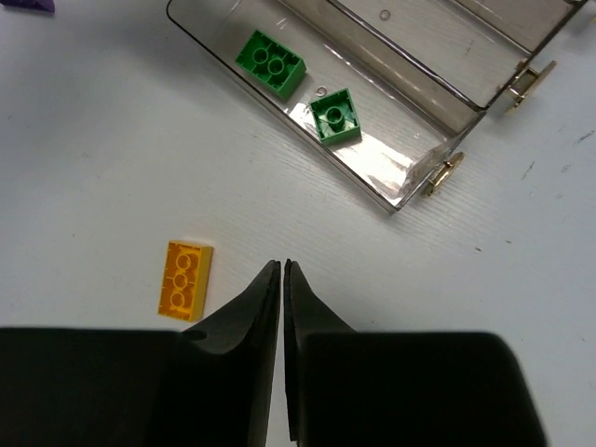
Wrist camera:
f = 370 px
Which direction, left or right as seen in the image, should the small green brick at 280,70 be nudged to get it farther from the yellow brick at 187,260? right
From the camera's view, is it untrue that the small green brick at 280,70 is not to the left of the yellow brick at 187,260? no
